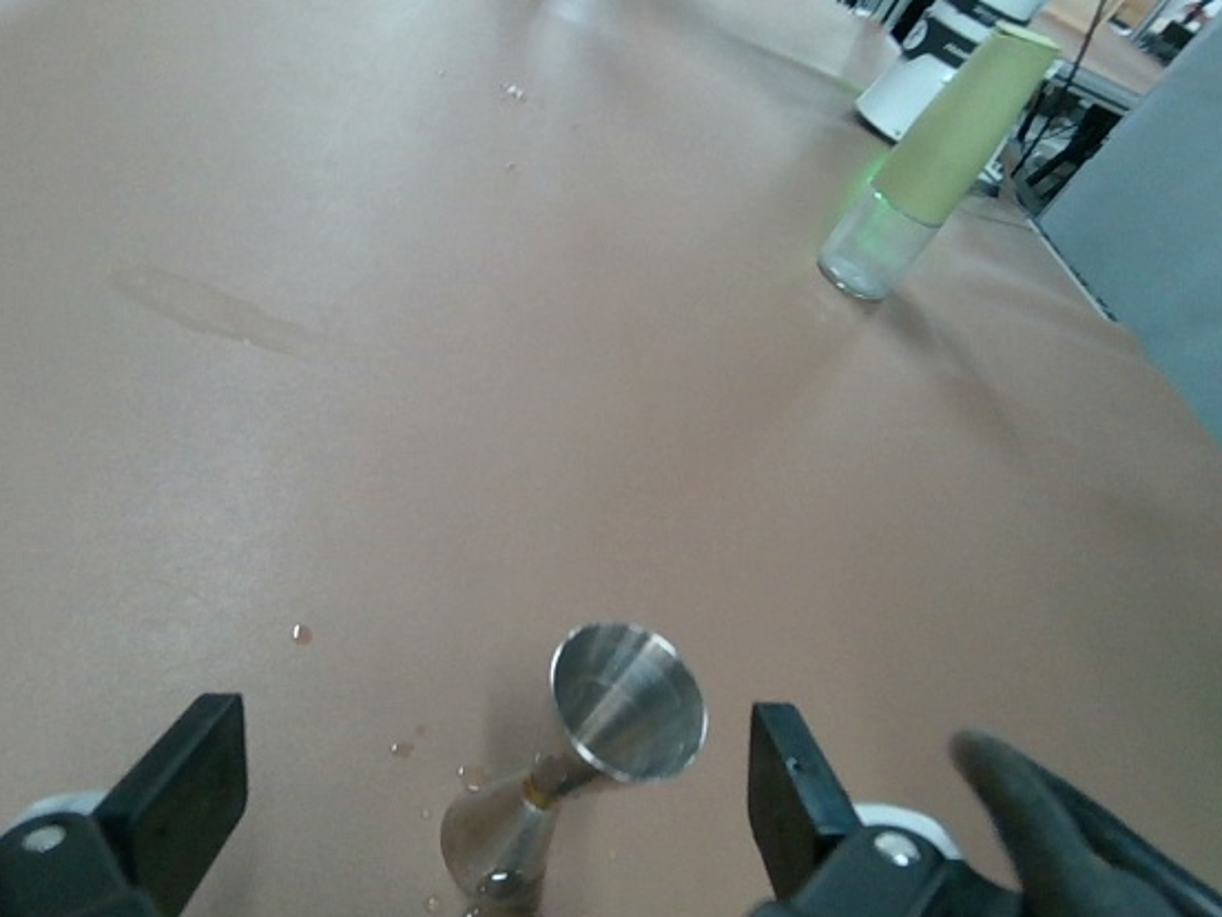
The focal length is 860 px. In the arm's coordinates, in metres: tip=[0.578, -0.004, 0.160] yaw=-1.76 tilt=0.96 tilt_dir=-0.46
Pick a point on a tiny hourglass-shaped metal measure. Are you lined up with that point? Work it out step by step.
Tiny hourglass-shaped metal measure: at (629, 707)
Going straight down, the gripper lands: below the image
Offset right in the image ≈ 0.059 m
Offset up in the image ≈ 0.050 m
Image right, in the arm's axes = (cos(yaw), sin(yaw)) = (cos(-1.76), sin(-1.76)) = (-0.188, -0.982)
Image up, in the arm's axes = (-sin(yaw), cos(yaw)) = (0.982, -0.188)
Move = offset right × image right + offset up × image up = 0.059 × (-0.188, -0.982) + 0.050 × (0.982, -0.188) = (0.038, -0.067) m
Goal = tip + move = (0.578, -0.004) + (0.038, -0.067) = (0.616, -0.071) m
Distance to move = √(0.038² + (-0.067)²) = 0.077 m
Lined up (within 0.02 m)? 0.077 ≥ 0.02, so no
